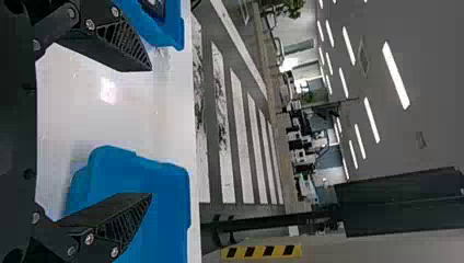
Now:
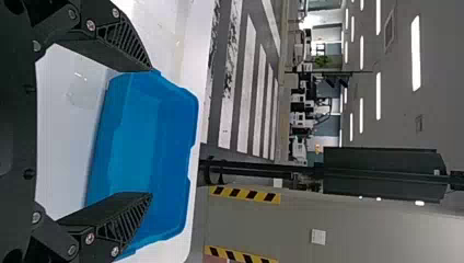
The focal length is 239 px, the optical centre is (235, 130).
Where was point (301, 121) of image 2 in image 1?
[302, 157]
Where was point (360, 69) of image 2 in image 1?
[346, 98]
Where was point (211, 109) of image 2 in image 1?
[209, 164]
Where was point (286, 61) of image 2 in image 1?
[275, 103]
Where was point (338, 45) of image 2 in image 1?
[320, 80]
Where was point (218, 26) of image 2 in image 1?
[203, 83]
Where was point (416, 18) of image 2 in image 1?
[385, 43]
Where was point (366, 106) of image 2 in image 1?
[362, 132]
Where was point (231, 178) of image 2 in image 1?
[243, 234]
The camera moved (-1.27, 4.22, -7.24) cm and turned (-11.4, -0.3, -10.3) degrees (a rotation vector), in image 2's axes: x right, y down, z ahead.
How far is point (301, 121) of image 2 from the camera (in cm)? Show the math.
In image 1: (302, 157)
Lens distortion: small
Corrected for the turn = (302, 157) rotated by (11.4, 0.3, 10.3) degrees = (301, 121)
Shift in x = 301 − 301 = 0 px, too small to triangulate
Estimated depth ≈ 837.3 cm
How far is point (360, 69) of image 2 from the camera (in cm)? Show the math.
In image 1: (346, 98)
Lens distortion: small
Corrected for the turn = (346, 98) rotated by (11.4, 0.3, 10.3) degrees = (360, 70)
Shift in y = 70 − 69 = 1 px, too small to triangulate
Estimated depth ≈ 707.1 cm
